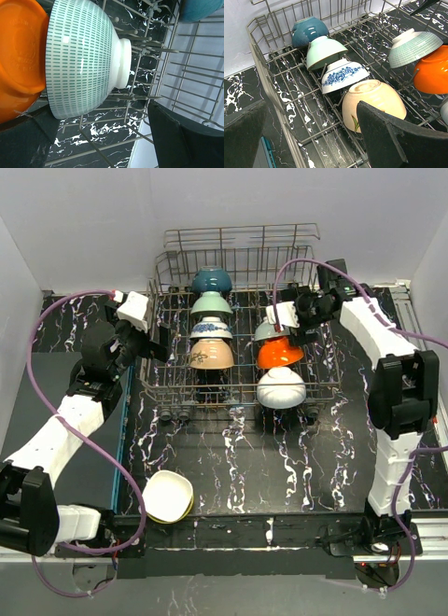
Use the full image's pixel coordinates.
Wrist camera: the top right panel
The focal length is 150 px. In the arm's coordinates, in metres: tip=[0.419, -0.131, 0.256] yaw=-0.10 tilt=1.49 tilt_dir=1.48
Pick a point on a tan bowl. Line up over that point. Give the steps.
Tan bowl: pixel (372, 98)
Where the gripper would land: (320, 153)
Gap right in the picture ~ 0.093 m
Gap up in the picture ~ 0.055 m
Picture right, in the arm's axes = (cos(yaw), sin(yaw)) = (cos(-0.10), sin(-0.10)) = (0.995, -0.100)
Picture up, in the arm's axes = (-sin(yaw), cos(yaw)) = (0.100, 0.995)
Move = gap right * picture right + gap up * picture up = 0.093 * (0.995, -0.100) + 0.055 * (0.100, 0.995) = (0.098, 0.045) m
New position = tip + move = (0.419, -0.131) + (0.098, 0.045) = (0.517, -0.086) m
Length of the move = sqrt(0.098**2 + 0.045**2) = 0.108 m
Lined up before the move (within 0.02 m)? 0.108 >= 0.02, so no
